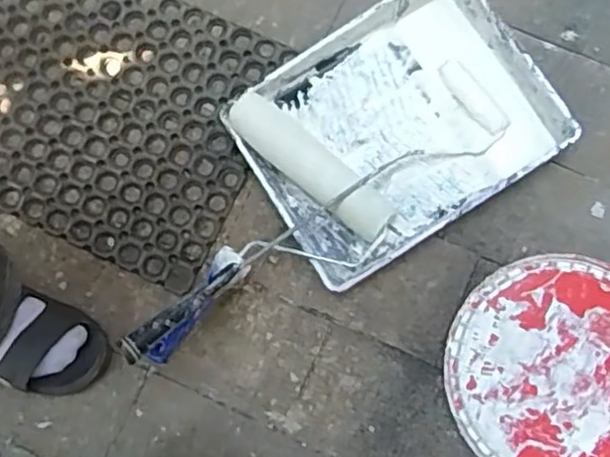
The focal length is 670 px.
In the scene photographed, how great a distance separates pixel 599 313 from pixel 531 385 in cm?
12.4

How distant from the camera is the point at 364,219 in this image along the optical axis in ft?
2.626

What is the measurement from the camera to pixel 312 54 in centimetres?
85.6

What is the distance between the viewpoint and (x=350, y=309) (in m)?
0.837

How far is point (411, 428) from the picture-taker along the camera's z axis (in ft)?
2.643

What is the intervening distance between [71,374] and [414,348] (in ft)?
1.390

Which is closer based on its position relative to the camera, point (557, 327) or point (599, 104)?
point (557, 327)

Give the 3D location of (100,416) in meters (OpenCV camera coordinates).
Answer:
(-0.255, 0.235, 0.836)

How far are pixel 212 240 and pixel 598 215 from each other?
1.636 feet

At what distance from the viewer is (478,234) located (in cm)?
84.9

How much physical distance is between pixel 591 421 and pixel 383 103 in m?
0.467

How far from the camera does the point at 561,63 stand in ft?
2.952

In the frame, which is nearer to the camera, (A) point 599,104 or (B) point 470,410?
(B) point 470,410

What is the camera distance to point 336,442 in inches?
31.79

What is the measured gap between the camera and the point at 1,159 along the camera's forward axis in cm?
90.0

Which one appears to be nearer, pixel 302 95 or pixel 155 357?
pixel 155 357

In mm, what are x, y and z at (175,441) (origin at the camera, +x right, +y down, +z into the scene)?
(-159, 262, 818)

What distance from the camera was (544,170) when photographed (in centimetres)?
85.6

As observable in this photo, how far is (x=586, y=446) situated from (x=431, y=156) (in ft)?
1.302

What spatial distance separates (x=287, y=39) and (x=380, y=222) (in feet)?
0.951

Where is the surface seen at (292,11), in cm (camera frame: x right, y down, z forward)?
(-1.7, -29.8, 92.2)
